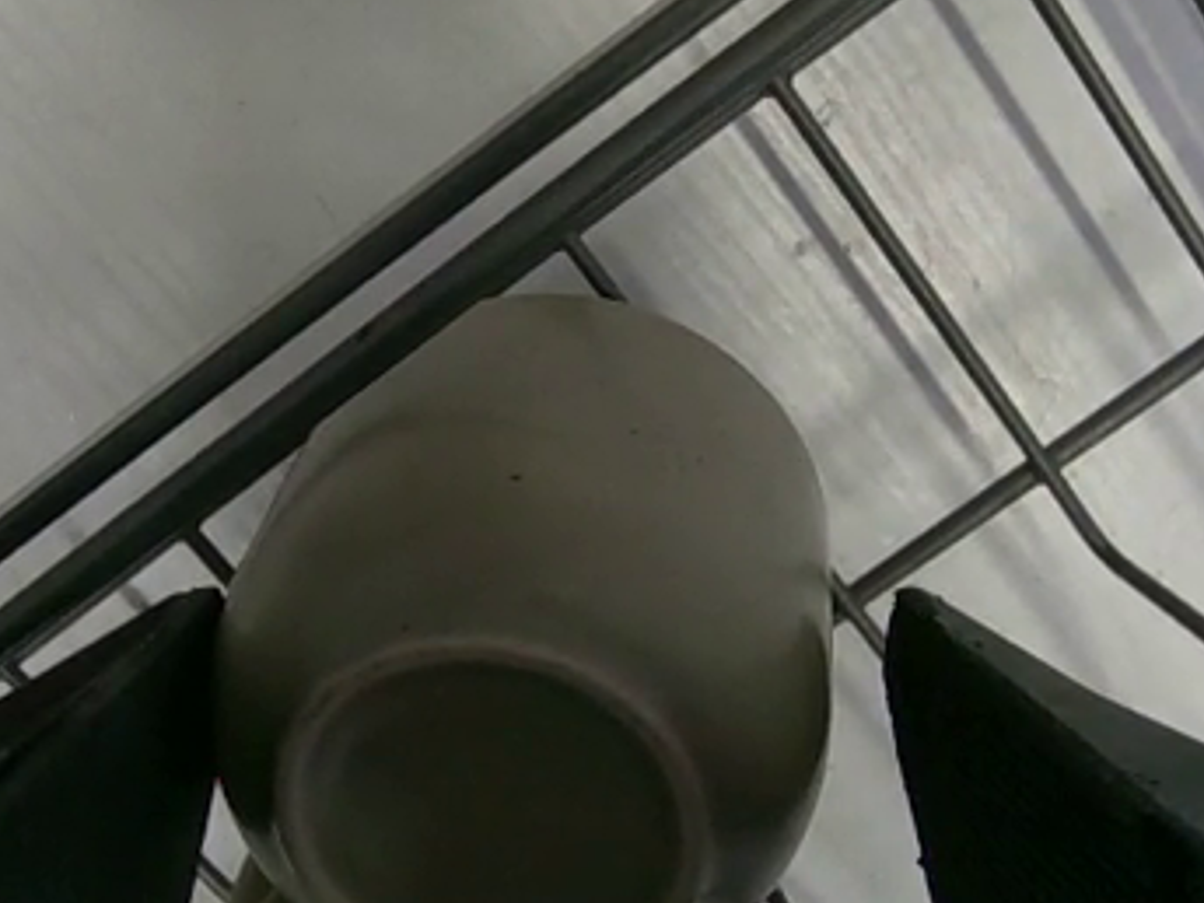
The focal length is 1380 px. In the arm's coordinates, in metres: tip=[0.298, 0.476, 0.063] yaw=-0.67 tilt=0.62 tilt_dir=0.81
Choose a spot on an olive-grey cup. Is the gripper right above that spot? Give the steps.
Olive-grey cup: pixel (540, 607)
Going straight down, the gripper lands at: (547, 579)
Error right in the picture ≈ -0.003 m
Error up in the picture ≈ 0.013 m, after correcting for the viewing angle (in raw pixels, the point is below the landing spot)
Picture right, in the arm's axes = (cos(yaw), sin(yaw)) = (cos(-0.67), sin(-0.67)) = (0.784, -0.621)
Picture up, in the arm's axes = (-sin(yaw), cos(yaw)) = (0.621, 0.784)
Move = error right × picture right + error up × picture up = -0.003 × (0.784, -0.621) + 0.013 × (0.621, 0.784) = (0.006, 0.012) m
Target = tip + move = (0.298, 0.476) + (0.006, 0.012) = (0.304, 0.488) m
Distance to move = √(0.006² + 0.012²) = 0.013 m
Lined up (within 0.02 m)? 0.013 < 0.02, so yes
